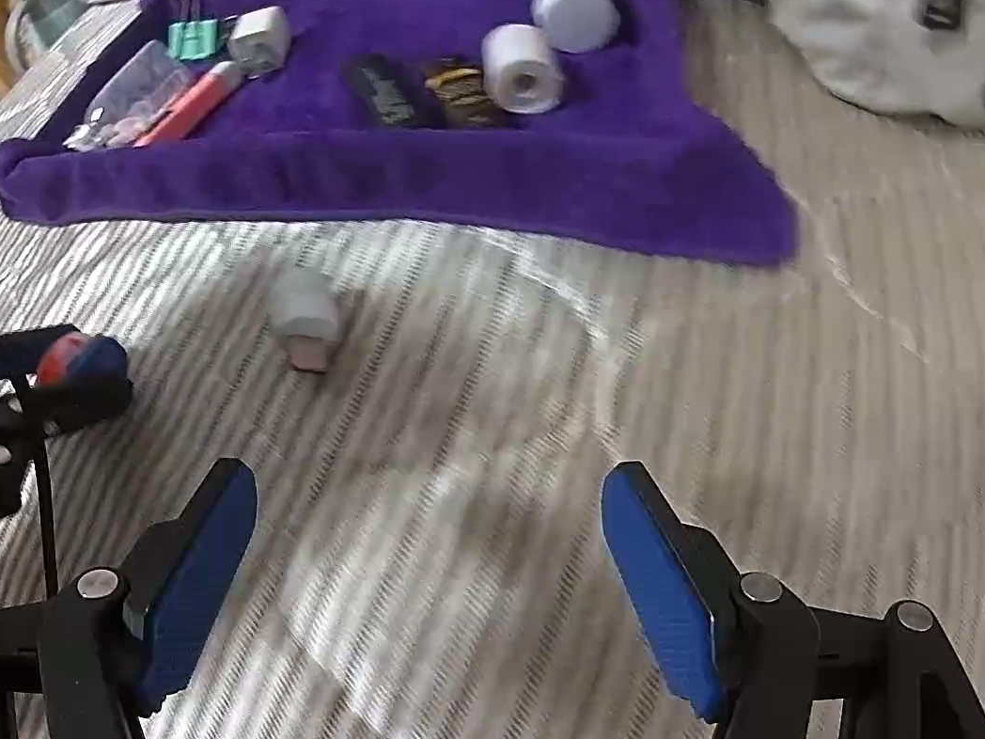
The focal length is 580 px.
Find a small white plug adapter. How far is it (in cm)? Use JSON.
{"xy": [305, 317], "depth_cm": 18.4}
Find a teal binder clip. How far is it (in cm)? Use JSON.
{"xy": [193, 35], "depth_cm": 31.4}
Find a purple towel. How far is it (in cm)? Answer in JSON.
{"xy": [381, 166], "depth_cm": 20.3}
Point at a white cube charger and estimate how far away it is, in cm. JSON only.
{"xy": [260, 37], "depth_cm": 27.5}
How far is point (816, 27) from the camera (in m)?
0.20
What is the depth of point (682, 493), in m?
0.15
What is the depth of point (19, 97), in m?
0.40
